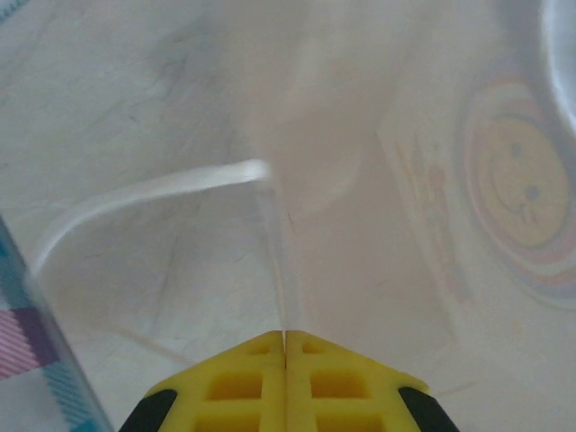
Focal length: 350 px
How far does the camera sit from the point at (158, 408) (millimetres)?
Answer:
60 mm
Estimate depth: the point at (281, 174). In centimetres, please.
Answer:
41.0 cm
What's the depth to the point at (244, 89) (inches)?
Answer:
17.0 in
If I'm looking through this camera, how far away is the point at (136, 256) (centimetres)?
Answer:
42.8 cm
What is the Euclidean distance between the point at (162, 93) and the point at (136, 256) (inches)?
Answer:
8.2 in
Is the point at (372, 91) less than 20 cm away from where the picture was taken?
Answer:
no
